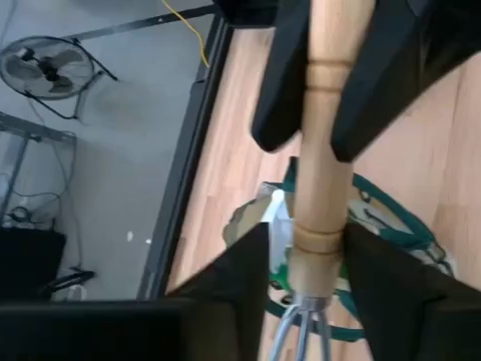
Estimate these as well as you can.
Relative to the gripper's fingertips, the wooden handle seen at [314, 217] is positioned 0.0cm right, 1.4cm up and 1.0cm back.
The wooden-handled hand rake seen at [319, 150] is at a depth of 8.9cm.
